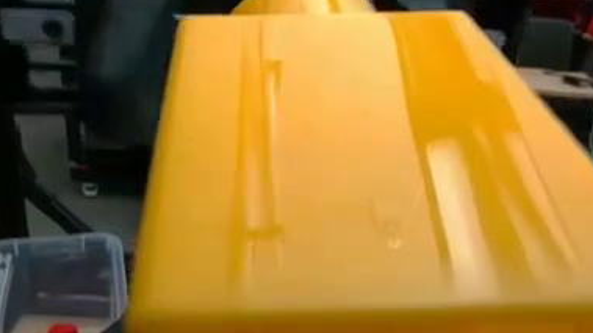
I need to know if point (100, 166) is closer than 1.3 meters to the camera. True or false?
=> False
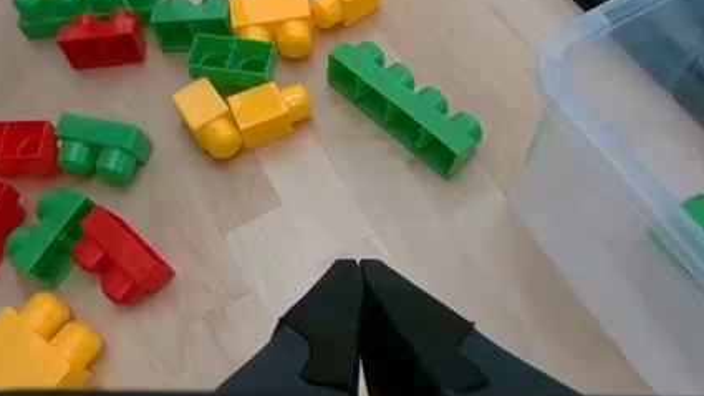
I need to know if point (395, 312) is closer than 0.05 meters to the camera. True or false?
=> False
